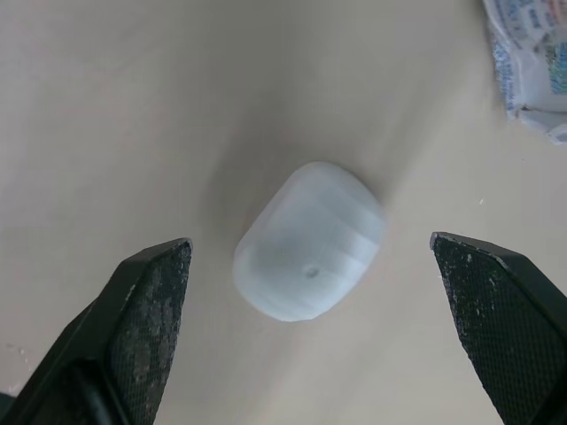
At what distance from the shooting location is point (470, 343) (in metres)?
0.083

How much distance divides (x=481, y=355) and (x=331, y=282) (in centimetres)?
6.9

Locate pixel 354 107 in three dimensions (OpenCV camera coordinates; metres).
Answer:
(0.026, -0.041, 0.134)

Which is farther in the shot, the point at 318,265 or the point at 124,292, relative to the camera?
the point at 318,265

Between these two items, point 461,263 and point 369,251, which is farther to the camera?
point 369,251

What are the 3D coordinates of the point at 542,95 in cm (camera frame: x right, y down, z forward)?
(10.3, -4.7, 13.9)

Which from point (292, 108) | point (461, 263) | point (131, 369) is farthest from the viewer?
point (292, 108)

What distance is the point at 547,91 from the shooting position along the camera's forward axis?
0.453 feet

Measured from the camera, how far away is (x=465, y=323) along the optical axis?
0.085 metres

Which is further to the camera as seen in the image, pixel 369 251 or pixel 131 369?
pixel 369 251

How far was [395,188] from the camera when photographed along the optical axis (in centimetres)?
14.2

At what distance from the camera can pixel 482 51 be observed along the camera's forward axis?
135 millimetres

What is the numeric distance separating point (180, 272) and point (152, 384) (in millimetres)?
30

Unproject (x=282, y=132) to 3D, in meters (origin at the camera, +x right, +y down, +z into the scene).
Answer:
(-0.002, -0.031, 0.132)

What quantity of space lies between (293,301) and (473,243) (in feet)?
0.256

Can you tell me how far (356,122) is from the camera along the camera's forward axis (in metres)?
0.136

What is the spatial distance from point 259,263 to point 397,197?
0.062 m

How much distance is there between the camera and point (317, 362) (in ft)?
0.521

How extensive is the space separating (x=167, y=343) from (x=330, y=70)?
0.106 m

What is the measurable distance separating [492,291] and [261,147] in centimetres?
8.9

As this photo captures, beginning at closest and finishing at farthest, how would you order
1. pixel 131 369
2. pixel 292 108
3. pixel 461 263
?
pixel 131 369 < pixel 461 263 < pixel 292 108

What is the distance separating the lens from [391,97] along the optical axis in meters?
0.135

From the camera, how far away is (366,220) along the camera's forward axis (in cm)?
14.0
